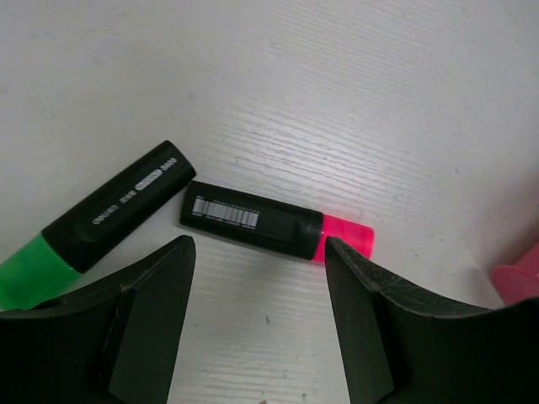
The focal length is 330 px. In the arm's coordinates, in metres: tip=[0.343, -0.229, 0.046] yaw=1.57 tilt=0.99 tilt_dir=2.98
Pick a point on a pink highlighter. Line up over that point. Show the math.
Pink highlighter: pixel (261, 223)
Going straight down, the gripper lands at: (250, 241)
Error right in the image ≈ 0.005 m
Error up in the image ≈ 0.009 m
Image right, in the arm's axes = (cos(yaw), sin(yaw)) = (cos(1.57), sin(1.57)) = (0.001, 1.000)
Image up, in the arm's axes = (-sin(yaw), cos(yaw)) = (-1.000, 0.001)
Move = error right × image right + error up × image up = 0.005 × (0.001, 1.000) + 0.009 × (-1.000, 0.001) = (-0.009, 0.005) m
Target = tip + move = (0.343, -0.229) + (-0.009, 0.005) = (0.334, -0.224) m
Distance to move = √((-0.009)² + 0.005²) = 0.010 m
Lined up already (within 0.02 m)? 0.010 < 0.02, so yes
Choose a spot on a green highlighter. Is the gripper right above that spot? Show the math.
Green highlighter: pixel (92, 227)
Going straight down, the gripper lands at: (250, 241)
Error right in the image ≈ -0.075 m
Error up in the image ≈ 0.007 m
Image right, in the arm's axes = (cos(yaw), sin(yaw)) = (cos(1.57), sin(1.57)) = (0.001, 1.000)
Image up, in the arm's axes = (-sin(yaw), cos(yaw)) = (-1.000, 0.001)
Move = error right × image right + error up × image up = -0.075 × (0.001, 1.000) + 0.007 × (-1.000, 0.001) = (-0.007, -0.075) m
Target = tip + move = (0.343, -0.229) + (-0.007, -0.075) = (0.336, -0.304) m
Distance to move = √((-0.007)² + (-0.075)²) = 0.075 m
Lined up (within 0.02 m)? 0.075 ≥ 0.02, so no
